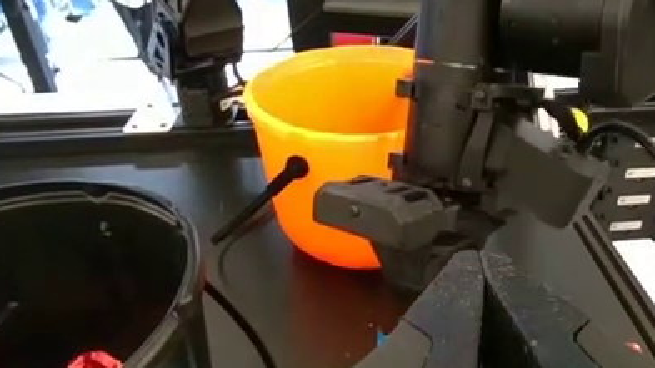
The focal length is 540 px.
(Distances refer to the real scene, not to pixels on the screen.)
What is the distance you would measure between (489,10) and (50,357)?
0.317 m

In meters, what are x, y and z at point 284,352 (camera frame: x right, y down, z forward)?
(-0.027, 0.112, 0.367)

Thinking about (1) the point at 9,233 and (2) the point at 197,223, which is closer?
(1) the point at 9,233

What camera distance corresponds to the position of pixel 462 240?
28.2 cm

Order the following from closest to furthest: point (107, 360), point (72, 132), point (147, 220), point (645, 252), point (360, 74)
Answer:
point (147, 220)
point (107, 360)
point (360, 74)
point (72, 132)
point (645, 252)

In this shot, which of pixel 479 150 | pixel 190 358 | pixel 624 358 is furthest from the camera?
pixel 479 150

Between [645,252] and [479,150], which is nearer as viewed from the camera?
[479,150]

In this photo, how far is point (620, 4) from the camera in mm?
199

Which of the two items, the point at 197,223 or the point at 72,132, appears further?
the point at 72,132

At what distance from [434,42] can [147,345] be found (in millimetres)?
190

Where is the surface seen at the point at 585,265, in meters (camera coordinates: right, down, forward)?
(0.208, 0.066, 0.410)

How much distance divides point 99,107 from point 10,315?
0.419 m

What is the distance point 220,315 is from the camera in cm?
40.2

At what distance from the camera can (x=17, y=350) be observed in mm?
335

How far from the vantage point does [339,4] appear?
0.889 m

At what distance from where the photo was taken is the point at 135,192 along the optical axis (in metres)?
0.303

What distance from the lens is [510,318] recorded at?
72mm

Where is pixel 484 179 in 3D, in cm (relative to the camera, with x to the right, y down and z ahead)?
(8.2, -0.3, 27.3)

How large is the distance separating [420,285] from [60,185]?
0.200m

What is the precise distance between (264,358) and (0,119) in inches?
19.68

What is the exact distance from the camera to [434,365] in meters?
0.060

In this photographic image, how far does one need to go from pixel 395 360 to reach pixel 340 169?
11.28 inches

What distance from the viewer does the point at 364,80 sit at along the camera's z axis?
1.568 ft
